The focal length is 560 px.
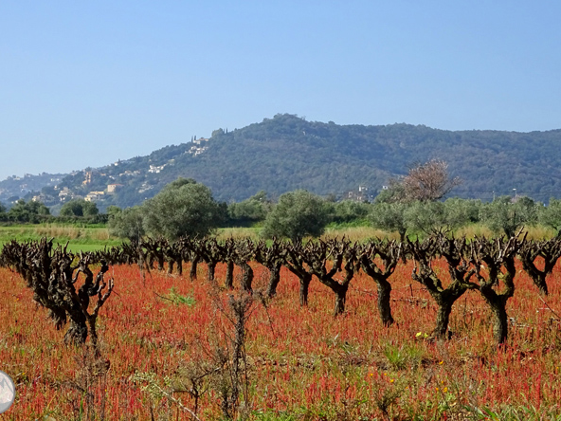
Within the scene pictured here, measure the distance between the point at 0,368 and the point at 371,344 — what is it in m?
6.43

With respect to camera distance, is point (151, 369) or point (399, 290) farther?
point (399, 290)

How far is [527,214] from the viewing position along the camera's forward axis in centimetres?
4987

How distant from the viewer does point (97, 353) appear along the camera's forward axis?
9525 millimetres

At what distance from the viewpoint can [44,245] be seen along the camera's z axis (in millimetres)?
13150

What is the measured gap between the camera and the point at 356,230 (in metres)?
62.6

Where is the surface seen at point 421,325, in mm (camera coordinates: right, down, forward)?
(3134, 2566, 12451)

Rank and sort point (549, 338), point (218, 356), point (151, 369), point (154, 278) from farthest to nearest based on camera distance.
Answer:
point (154, 278)
point (549, 338)
point (151, 369)
point (218, 356)

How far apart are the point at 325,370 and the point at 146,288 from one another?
13.4m

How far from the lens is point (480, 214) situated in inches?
2036

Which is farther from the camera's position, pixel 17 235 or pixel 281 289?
pixel 17 235

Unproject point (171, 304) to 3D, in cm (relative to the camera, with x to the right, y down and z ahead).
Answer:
(-325, 282, 1667)

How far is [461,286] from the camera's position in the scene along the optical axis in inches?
442

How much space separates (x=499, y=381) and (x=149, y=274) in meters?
23.2

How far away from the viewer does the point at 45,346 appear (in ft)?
34.0

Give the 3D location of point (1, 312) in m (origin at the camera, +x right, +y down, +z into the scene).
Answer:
(-7.28, 2.66, 14.51)

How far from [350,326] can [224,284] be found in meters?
12.4

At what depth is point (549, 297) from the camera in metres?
17.3

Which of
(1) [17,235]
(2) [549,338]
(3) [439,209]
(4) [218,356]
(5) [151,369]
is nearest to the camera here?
(4) [218,356]

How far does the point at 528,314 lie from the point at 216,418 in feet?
31.6

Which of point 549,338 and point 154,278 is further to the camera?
point 154,278

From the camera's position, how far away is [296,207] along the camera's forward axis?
58.6 m

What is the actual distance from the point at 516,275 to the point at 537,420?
18604 mm
